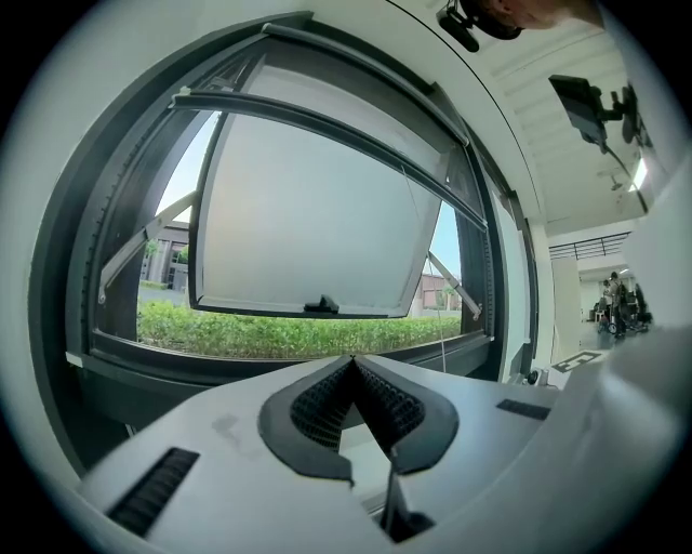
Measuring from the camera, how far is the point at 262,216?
401mm

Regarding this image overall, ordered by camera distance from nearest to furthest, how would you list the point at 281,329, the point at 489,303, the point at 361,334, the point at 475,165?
the point at 489,303
the point at 475,165
the point at 281,329
the point at 361,334

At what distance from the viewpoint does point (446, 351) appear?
260mm

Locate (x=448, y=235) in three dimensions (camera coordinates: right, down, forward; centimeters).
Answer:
(39.6, -16.5, 59.0)

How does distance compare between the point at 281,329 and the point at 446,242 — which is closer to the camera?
the point at 446,242

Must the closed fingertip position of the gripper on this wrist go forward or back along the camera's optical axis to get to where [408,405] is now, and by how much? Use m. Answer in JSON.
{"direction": "back", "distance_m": 0.054}

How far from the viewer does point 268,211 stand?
0.40 m

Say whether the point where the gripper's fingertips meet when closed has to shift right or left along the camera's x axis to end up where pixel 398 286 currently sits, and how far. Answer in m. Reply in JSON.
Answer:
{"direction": "right", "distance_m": 0.194}

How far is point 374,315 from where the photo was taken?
0.63 metres

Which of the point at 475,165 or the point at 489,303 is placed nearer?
the point at 489,303

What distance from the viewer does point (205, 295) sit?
1.250 feet

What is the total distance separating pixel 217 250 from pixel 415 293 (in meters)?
0.73

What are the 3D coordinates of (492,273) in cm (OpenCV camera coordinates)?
(44.0, -0.9, 41.0)

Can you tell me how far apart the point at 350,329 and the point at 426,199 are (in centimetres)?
112.0

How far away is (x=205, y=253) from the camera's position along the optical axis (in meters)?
0.36

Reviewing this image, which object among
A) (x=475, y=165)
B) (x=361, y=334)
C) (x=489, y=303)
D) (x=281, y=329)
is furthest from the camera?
(x=361, y=334)

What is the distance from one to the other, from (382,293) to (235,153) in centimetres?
66.5

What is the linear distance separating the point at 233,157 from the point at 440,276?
0.78 meters

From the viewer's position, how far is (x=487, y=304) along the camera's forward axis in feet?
1.33

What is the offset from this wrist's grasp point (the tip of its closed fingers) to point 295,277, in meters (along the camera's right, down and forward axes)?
(-0.172, -0.049, 0.373)

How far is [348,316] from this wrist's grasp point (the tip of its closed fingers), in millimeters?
484

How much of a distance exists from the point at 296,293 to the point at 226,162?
0.43 m

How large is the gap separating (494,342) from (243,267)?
0.78m

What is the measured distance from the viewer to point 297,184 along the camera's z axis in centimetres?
41.5

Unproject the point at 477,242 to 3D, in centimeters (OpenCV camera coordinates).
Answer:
(42.8, -11.2, 46.1)

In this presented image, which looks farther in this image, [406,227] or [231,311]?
[406,227]

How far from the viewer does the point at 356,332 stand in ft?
4.56
